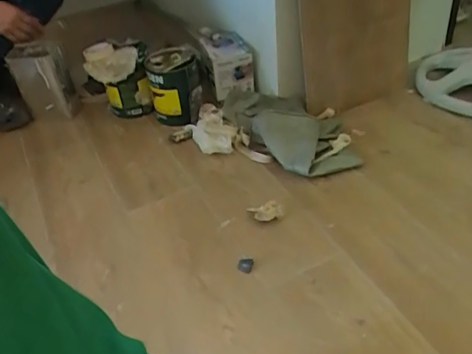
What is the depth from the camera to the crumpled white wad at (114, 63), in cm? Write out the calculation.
Opposite edges: (83, 66), (137, 55)
Real span across the line of sight ≈ 17.1 cm
Apparent span = √((137 − 83)² + (66 − 55)²) = 55 px
Focal length ≈ 470 px
Distance from the camera = focal length × real span ÷ apparent span = 470 × 17.1 ÷ 55 = 146.1 cm
